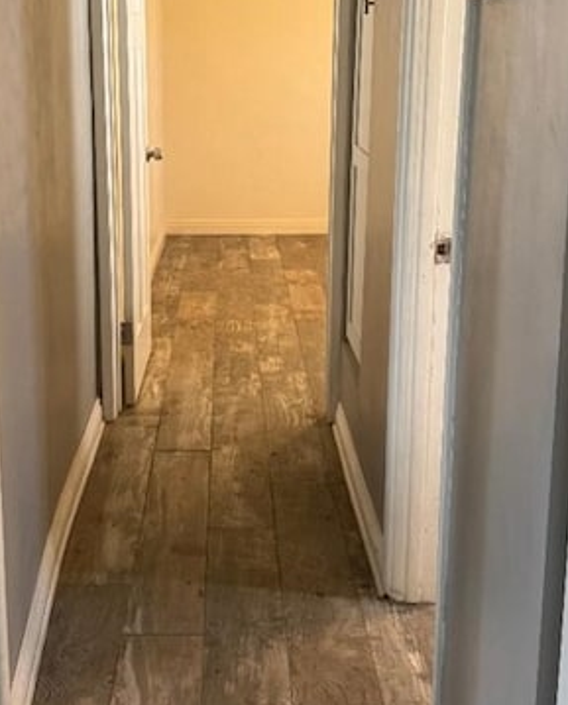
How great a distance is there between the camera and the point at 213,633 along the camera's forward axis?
9.68 ft

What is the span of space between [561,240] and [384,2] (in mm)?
1969

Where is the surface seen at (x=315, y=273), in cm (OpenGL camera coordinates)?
(18, 47, -721)

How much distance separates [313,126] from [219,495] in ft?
16.4

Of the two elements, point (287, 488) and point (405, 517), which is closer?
point (405, 517)

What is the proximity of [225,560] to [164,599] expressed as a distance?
0.28 m

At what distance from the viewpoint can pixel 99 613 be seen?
119 inches

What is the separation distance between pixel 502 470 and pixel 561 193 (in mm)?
489

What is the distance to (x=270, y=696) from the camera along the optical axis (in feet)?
8.79

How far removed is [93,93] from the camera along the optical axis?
165 inches

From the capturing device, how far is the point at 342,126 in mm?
4287

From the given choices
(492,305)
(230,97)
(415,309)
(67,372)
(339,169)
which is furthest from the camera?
(230,97)

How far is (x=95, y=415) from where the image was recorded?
4.29 m

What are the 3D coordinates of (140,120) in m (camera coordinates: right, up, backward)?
(-0.57, 0.93, -4.81)

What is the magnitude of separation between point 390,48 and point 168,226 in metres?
5.45

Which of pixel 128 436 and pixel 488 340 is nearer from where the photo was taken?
pixel 488 340

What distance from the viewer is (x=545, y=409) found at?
1569 mm

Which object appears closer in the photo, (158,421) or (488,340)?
(488,340)

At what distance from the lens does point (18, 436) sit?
2.65 metres

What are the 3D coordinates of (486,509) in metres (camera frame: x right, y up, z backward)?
(0.32, -0.25, -1.93)

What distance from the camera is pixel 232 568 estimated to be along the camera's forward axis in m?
3.30

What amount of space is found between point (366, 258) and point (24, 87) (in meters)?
1.28

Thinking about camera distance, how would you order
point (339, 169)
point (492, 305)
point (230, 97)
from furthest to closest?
point (230, 97) > point (339, 169) > point (492, 305)
